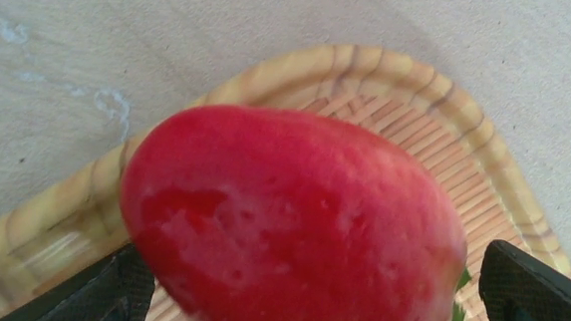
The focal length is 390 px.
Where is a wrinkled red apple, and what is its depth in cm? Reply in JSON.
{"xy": [307, 243], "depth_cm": 6.6}
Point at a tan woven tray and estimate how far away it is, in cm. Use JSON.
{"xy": [385, 92], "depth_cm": 11.6}
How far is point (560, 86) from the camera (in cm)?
16.8
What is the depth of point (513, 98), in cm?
15.9
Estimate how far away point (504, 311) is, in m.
0.083
